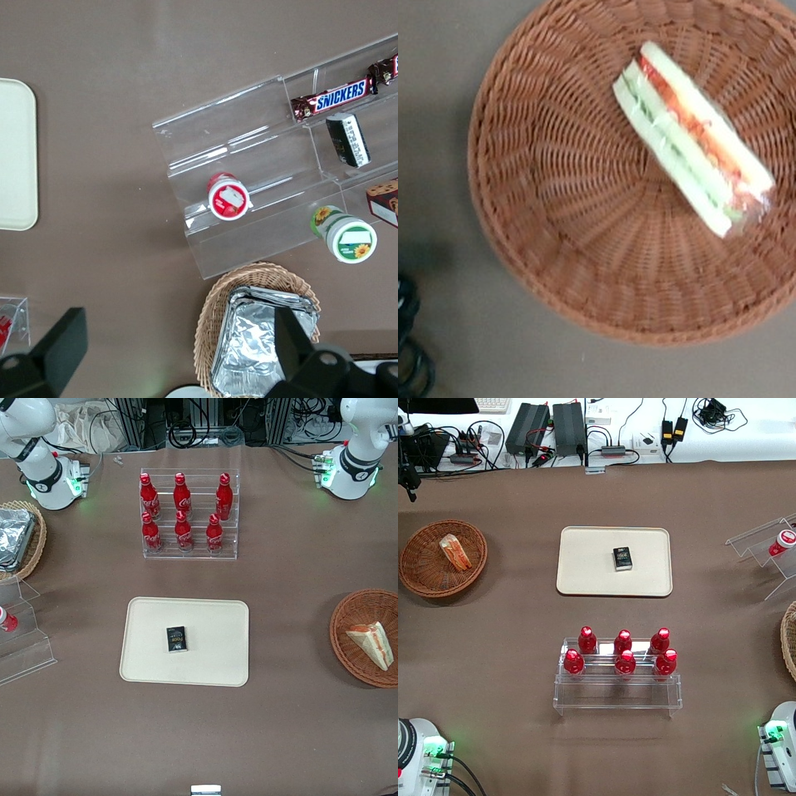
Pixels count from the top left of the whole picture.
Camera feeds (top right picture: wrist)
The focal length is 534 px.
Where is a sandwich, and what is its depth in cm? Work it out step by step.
Location: (693, 139)
Endpoints: (659, 164), (721, 114)
Size in the image = √((721 − 659)² + (164 − 114)²) = 80 px
Physical size ≈ 5.2 cm
Depth = focal length × physical size / size in the image = 534 × 5.2 / 80 = 34.7 cm
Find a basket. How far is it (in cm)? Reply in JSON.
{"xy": [556, 217], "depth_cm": 45.8}
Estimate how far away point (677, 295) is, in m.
0.47
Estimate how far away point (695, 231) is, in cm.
45.9
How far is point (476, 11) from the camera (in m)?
0.41
